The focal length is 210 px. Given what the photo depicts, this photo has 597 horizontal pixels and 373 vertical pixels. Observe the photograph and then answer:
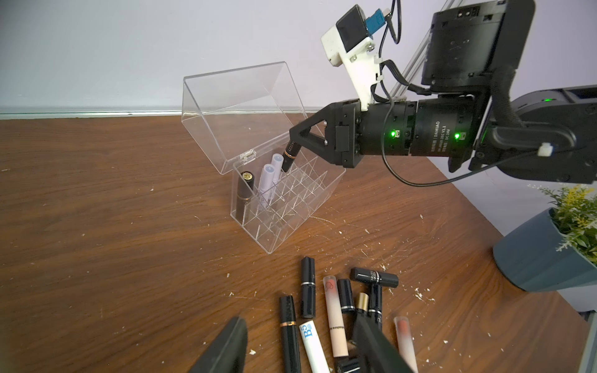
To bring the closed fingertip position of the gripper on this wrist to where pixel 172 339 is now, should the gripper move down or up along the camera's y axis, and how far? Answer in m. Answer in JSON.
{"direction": "down", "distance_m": 0.087}

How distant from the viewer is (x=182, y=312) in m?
0.241

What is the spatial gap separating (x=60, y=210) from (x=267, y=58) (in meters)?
0.437

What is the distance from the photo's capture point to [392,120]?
22.3 cm

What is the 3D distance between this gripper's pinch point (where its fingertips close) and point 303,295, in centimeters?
19.3

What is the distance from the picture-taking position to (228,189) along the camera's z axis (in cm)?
35.8

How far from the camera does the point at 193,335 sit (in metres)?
0.232

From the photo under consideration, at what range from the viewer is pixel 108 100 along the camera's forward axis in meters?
0.388

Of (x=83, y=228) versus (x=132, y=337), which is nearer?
(x=132, y=337)

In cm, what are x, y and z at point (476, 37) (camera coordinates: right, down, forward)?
(14.1, -12.3, 16.7)

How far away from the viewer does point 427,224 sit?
464 millimetres

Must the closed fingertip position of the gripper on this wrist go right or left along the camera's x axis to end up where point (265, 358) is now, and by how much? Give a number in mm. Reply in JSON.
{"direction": "left", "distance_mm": 38}

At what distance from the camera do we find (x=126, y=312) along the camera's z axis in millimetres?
227

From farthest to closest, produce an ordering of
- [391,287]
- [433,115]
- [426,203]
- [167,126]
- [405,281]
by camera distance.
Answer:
[426,203] > [167,126] > [405,281] > [391,287] > [433,115]

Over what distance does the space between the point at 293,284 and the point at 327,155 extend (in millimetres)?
173

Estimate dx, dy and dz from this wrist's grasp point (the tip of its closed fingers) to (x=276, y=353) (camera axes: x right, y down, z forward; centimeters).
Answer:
(-2.6, 11.4, 14.9)

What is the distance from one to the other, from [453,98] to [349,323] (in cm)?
27.5

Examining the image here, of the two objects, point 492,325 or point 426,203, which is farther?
point 426,203

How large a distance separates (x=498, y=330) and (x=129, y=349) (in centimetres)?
53.9

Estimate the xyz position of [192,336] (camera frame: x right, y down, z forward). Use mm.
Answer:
(-117, 138, 232)

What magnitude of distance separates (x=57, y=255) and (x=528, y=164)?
0.474 m

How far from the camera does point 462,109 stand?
19.7 cm

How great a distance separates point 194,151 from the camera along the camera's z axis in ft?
1.260

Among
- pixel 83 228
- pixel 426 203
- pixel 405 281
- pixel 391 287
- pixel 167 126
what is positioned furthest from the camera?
pixel 426 203

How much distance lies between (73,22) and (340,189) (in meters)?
0.487

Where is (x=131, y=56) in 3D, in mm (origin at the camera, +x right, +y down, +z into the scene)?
(-289, -236, 362)

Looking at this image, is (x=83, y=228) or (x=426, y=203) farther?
(x=426, y=203)
